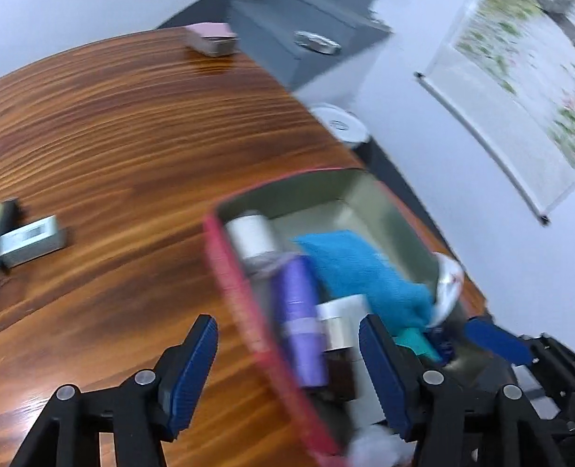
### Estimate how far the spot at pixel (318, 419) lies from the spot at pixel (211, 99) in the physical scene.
41.3 centimetres.

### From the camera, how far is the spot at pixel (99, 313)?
19.5 centimetres.

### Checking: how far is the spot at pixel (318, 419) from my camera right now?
15.0 centimetres.

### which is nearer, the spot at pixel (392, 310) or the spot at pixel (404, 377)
The spot at pixel (404, 377).

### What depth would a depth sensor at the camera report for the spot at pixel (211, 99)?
38.6 centimetres.

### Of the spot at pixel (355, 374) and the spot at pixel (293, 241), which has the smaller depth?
The spot at pixel (355, 374).

